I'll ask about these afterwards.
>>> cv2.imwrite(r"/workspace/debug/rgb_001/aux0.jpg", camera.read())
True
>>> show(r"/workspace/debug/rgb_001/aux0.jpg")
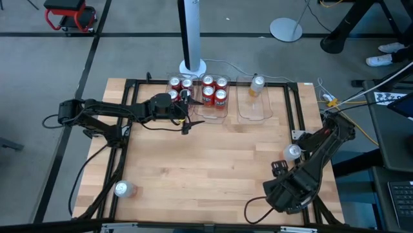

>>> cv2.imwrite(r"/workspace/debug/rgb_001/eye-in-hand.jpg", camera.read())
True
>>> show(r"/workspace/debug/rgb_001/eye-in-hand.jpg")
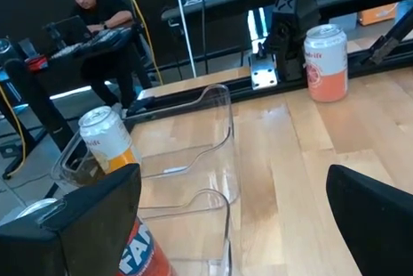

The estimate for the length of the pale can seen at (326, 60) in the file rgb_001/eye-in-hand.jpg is 13.0 cm.
